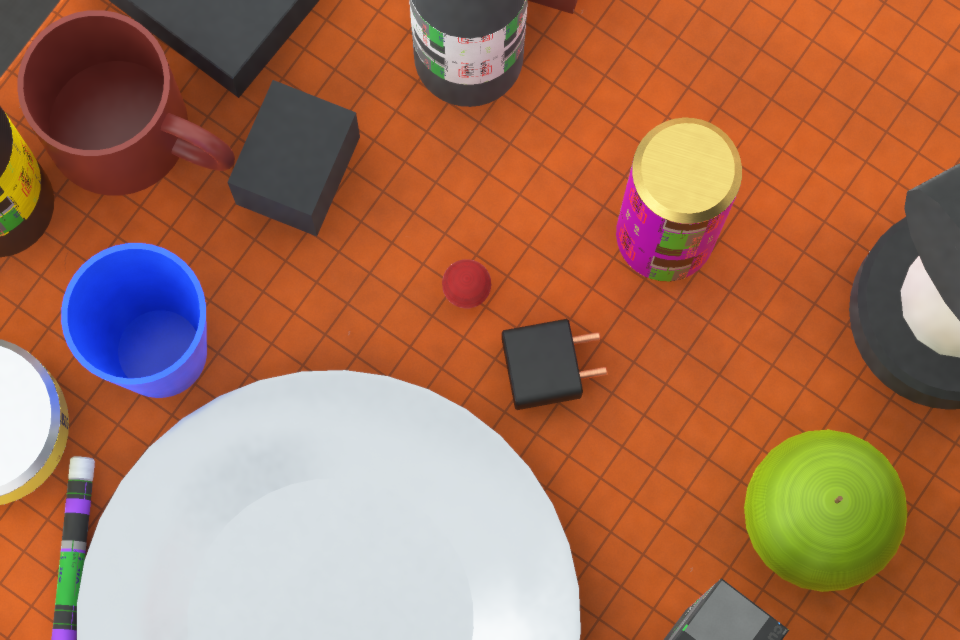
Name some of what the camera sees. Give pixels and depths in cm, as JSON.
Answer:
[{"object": "cup", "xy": [137, 319], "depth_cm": 122.4}, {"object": "block", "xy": [294, 158], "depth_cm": 120.0}]

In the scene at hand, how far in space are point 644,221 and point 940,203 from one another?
0.176 meters

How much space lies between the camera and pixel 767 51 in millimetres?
1260

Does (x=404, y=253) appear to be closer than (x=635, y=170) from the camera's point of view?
No

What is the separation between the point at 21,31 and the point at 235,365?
1.087 m

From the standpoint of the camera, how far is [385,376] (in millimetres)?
1201

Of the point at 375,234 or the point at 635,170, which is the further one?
the point at 375,234

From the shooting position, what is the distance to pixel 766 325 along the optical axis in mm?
1229

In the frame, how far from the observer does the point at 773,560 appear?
1.154m

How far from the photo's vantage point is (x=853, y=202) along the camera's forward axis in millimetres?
1243

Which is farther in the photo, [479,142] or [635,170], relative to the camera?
[479,142]

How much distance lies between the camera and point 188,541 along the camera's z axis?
119.7 centimetres

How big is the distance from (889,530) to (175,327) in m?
0.387

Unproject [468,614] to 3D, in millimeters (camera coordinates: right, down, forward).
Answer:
(-6, 152, 1193)

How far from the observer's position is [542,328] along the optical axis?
1.207 metres

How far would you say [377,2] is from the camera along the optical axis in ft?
4.151

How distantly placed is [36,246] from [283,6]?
185 millimetres

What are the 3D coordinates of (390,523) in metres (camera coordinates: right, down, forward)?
(-0.047, 0.106, 1.203)
